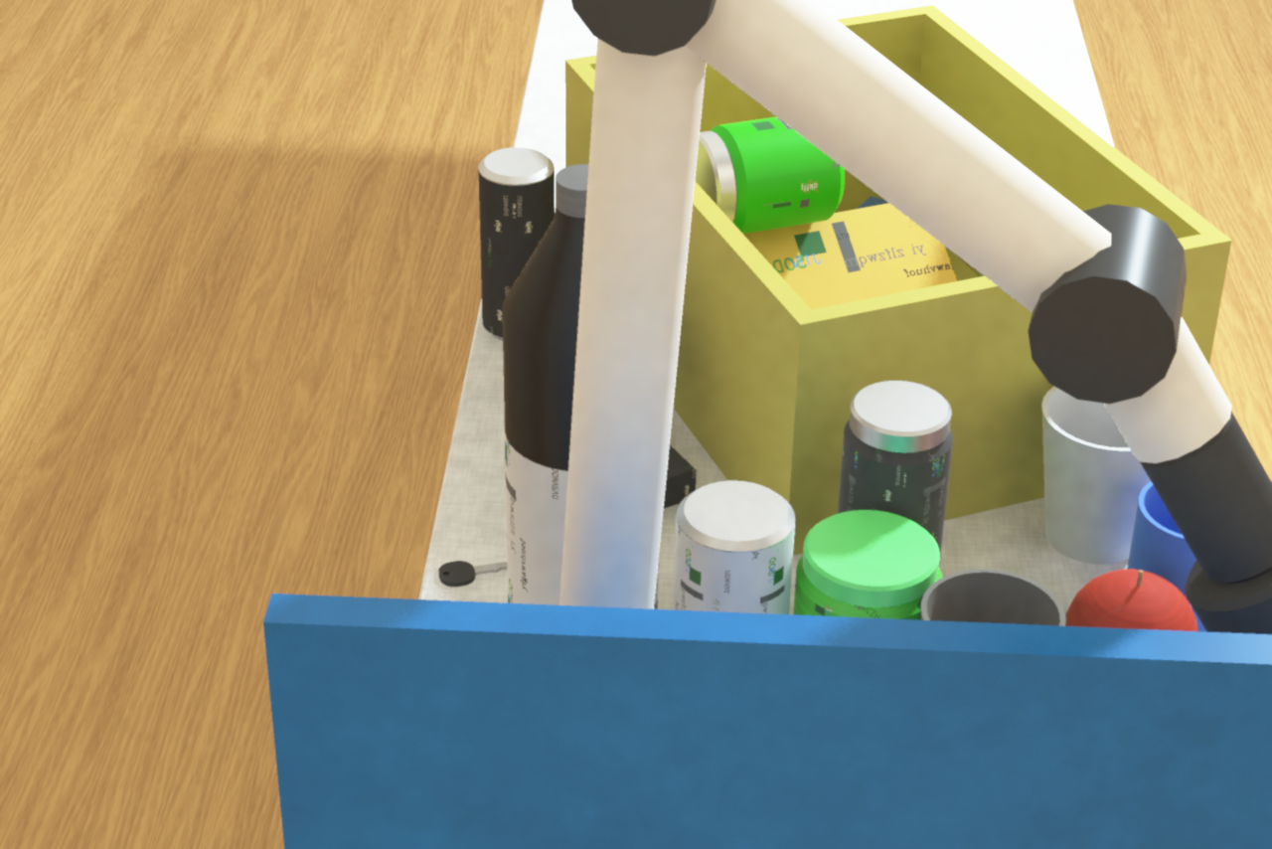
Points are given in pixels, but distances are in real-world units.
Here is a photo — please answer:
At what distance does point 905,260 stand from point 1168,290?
63.1cm

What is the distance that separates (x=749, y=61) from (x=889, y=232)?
26.19 inches

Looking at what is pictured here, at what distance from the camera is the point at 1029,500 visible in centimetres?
149.5

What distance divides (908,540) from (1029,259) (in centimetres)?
34.9

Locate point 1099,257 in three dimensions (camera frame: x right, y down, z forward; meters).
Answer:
(0.196, -0.070, 0.966)

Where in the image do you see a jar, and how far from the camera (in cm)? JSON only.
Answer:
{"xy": [767, 175], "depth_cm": 151.8}

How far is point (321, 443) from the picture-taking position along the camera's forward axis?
272.4 centimetres

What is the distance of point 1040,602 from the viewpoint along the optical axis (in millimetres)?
1260

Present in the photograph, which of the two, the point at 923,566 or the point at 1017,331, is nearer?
the point at 923,566

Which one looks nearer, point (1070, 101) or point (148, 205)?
point (1070, 101)

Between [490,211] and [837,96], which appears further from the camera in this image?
[490,211]

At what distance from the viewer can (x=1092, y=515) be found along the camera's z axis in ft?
4.637

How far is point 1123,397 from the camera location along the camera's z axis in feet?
3.213

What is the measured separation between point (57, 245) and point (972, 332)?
199.8 centimetres

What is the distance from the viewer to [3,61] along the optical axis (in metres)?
3.621

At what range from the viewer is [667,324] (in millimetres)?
1036

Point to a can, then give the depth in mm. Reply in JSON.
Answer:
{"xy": [511, 222], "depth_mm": 1595}

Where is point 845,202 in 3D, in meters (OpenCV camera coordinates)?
(0.165, -0.175, 1.802)

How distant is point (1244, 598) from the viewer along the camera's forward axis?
3.326ft
